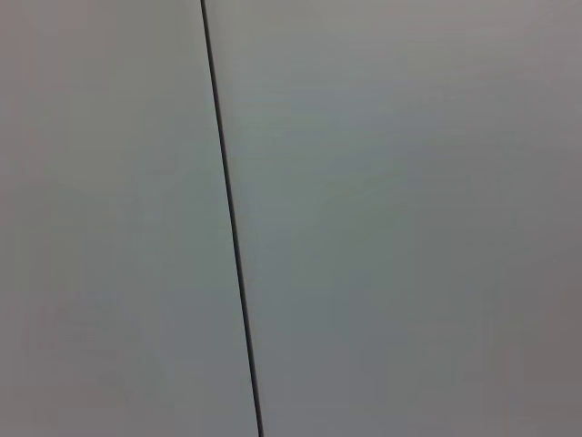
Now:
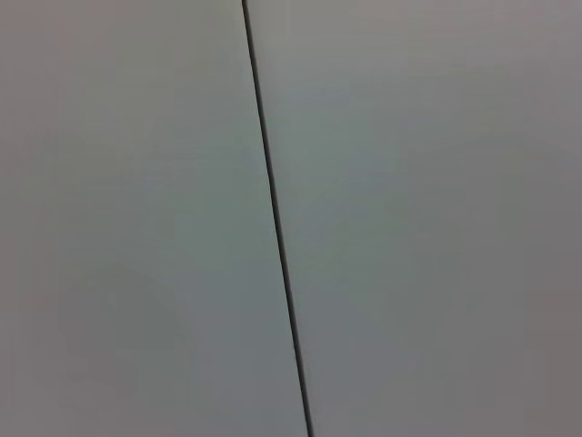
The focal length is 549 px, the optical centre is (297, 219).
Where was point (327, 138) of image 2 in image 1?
[284, 190]
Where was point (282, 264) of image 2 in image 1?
[242, 300]
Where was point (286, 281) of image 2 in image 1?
[245, 315]
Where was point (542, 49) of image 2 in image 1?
[467, 119]
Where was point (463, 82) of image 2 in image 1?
[400, 145]
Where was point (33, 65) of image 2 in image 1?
[26, 122]
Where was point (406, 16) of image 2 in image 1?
[353, 89]
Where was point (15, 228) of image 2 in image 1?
[3, 266]
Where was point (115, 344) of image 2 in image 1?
[89, 370]
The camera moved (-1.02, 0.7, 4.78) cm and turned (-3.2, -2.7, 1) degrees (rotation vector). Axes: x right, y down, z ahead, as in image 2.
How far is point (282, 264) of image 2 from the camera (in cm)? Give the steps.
Match in image 1: (242, 300)
Lens distortion: small
Without the rotation = (242, 300) rotated by (3.2, 2.7, -1) degrees = (269, 269)
Disparity in x = 269 - 282 = -13 px
Pixels from centre = 269 - 297 = -28 px
Depth = (focal length · move right - pixels from centre · move ahead) / disparity = (549 · (-1.02) - (-28) · 4.78) / (-13) = (-559.98 - (-133.84)) / (-13) = -426.14 / (-13) = 32.8 cm
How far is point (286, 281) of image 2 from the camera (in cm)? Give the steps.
Match in image 1: (245, 315)
Lens distortion: small
Without the rotation = (245, 315) rotated by (3.2, 2.7, -1) degrees = (273, 284)
Disparity in x = 273 - 286 = -13 px
Pixels from centre = 273 - 297 = -24 px
Depth = (focal length · move right - pixels from centre · move ahead) / disparity = (549 · (-1.02) - (-24) · 4.78) / (-13) = (-559.98 - (-114.72)) / (-13) = -445.26 / (-13) = 34.3 cm
